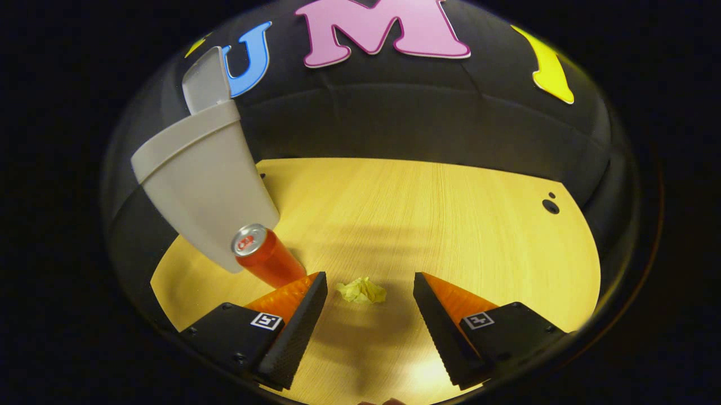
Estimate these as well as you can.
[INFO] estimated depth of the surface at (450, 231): 27 cm
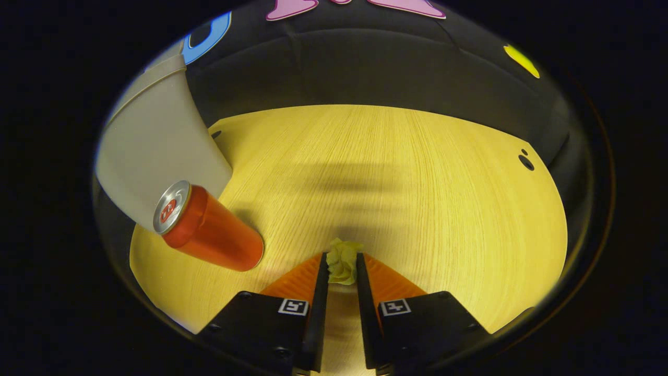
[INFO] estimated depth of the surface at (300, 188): 22 cm
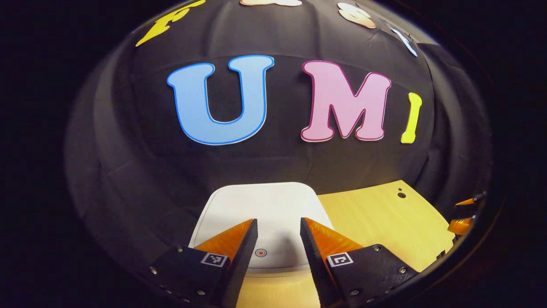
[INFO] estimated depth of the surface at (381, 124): 43 cm
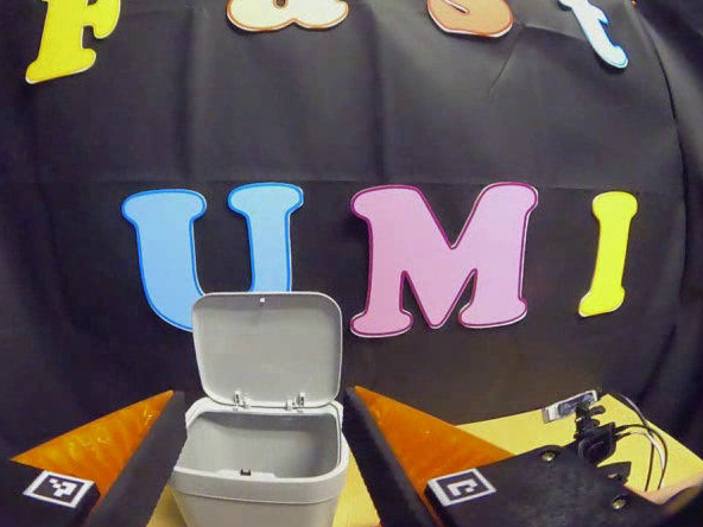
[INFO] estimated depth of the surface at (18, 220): 56 cm
